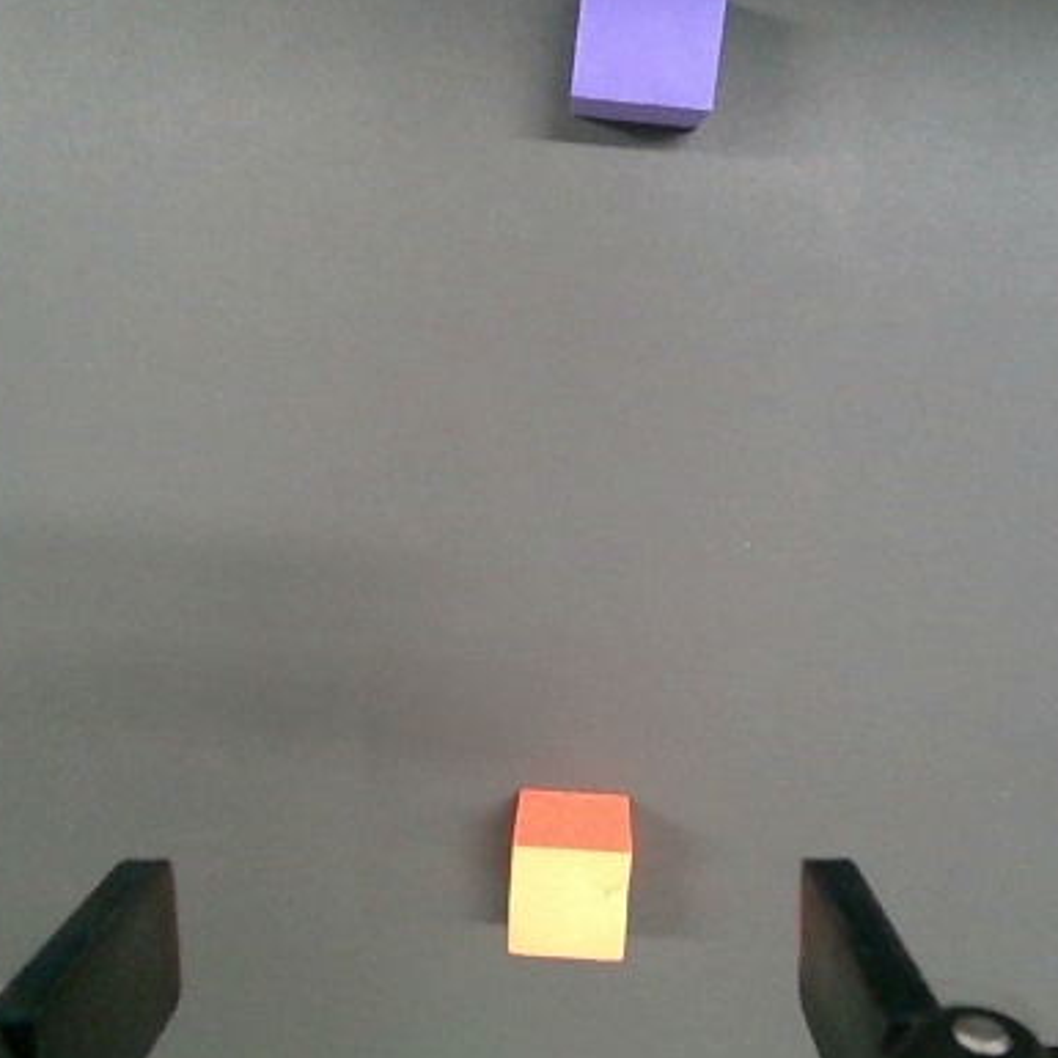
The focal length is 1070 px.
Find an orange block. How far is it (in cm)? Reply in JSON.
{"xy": [570, 834], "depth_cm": 54.6}
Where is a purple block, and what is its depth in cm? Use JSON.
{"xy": [649, 6], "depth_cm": 44.4}
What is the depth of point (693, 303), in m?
0.527
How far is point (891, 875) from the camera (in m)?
0.591
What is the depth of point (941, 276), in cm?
51.9
